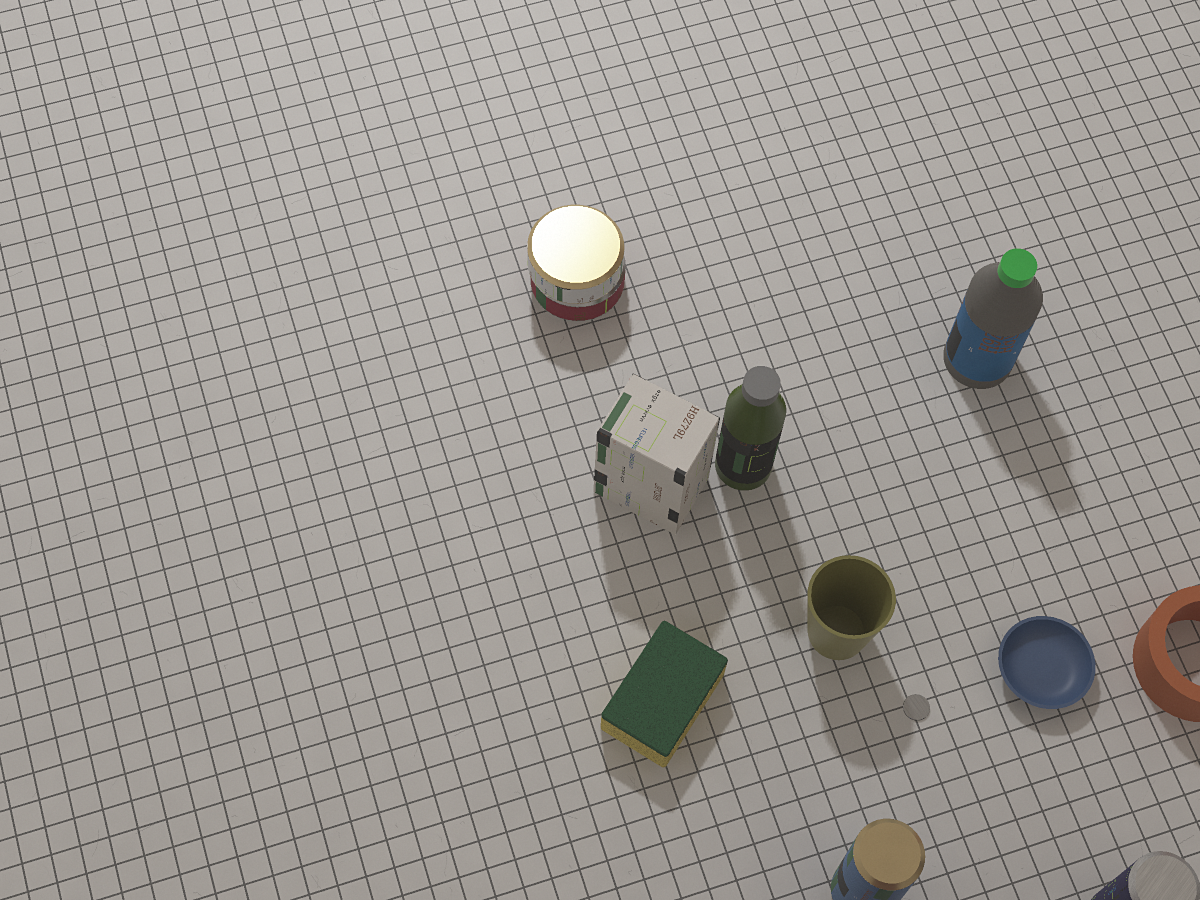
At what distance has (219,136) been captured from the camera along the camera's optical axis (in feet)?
6.09

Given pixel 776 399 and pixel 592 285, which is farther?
pixel 592 285

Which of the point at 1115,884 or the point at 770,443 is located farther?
the point at 770,443

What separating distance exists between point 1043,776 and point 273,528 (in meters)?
0.67

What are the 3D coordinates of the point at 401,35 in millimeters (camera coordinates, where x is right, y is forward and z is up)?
(-190, 1907, 397)

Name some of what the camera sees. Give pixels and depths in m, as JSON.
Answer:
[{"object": "sponge", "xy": [663, 693], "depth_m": 1.604}, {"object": "bottle", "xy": [751, 430], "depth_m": 1.616}]

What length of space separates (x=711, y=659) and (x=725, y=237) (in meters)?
0.42

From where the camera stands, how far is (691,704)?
1601 mm

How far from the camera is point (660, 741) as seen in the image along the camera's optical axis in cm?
158.8

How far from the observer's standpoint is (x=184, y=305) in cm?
178.1

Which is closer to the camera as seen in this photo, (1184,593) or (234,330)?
(1184,593)

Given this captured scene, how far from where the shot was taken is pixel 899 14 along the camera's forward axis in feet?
6.34

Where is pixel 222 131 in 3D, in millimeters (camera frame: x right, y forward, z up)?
(-352, 1858, 297)

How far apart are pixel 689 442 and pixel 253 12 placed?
658 mm

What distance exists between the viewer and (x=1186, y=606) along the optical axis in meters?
1.64

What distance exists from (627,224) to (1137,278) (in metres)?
0.47

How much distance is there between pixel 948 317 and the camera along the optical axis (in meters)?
1.80

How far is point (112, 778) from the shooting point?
1603 millimetres
